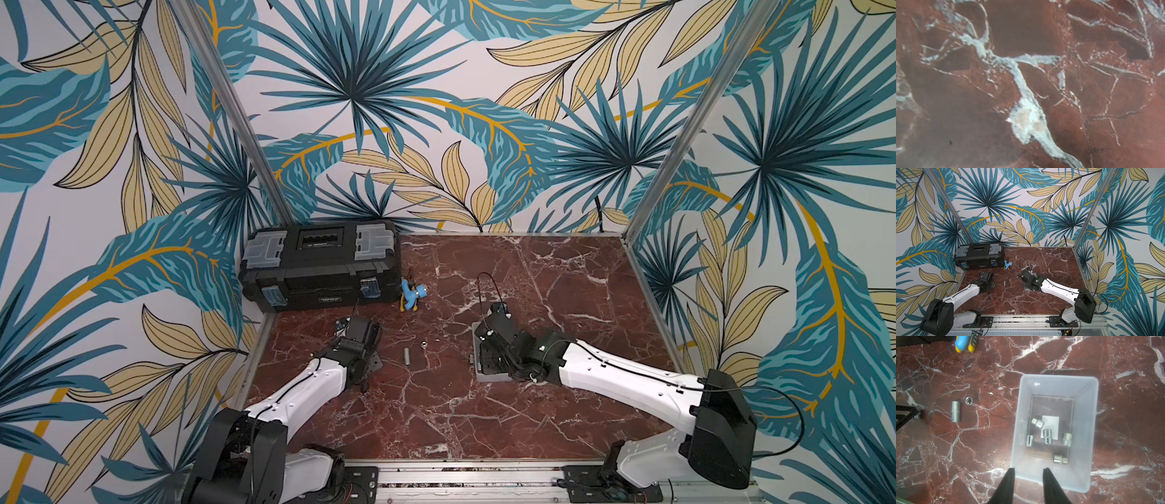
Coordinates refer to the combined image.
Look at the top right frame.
Input: Check: the surface at [898, 120] nearer than 5.8 centimeters to camera?
Output: nope
Input: Determine the distance from the surface at [899, 109] to the surface at [903, 80].
Output: Straight line: 1.5 centimeters.
Input: What's the range from the camera to the surface at [931, 23]?
Output: Approximately 13.1 centimeters.
